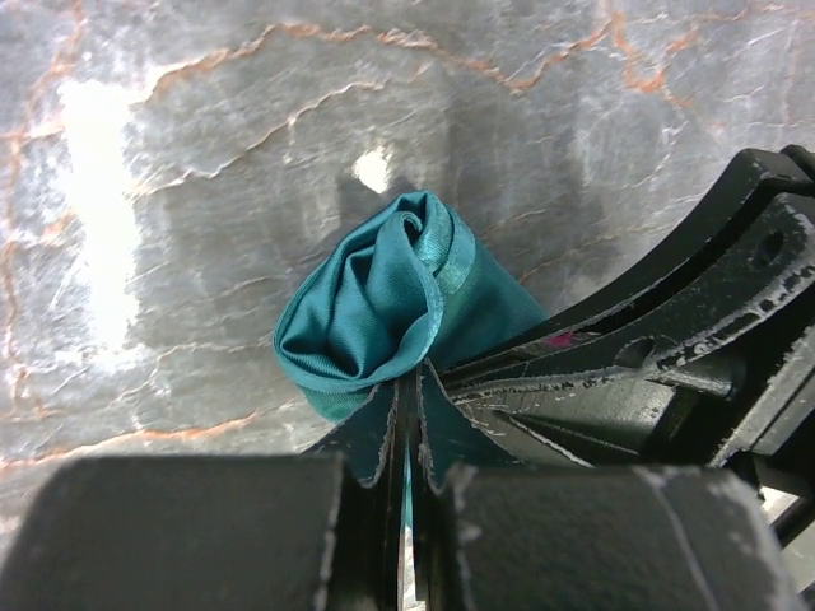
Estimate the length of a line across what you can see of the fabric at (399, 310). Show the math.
Physical size: about 6.6 cm
Edges: (298, 385), (484, 248)
Size in the image = sqrt((484 - 298)^2 + (385 - 248)^2) = 231 px
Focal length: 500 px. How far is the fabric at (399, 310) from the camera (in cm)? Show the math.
Depth = focal length * physical size / size in the image = 500 * 6.6 / 231 = 14.3 cm
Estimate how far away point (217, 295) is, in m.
0.14
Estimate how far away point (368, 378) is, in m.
0.13
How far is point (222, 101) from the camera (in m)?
0.12
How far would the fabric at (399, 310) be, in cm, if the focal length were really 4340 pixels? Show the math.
Depth = focal length * physical size / size in the image = 4340 * 6.6 / 231 = 124.0 cm
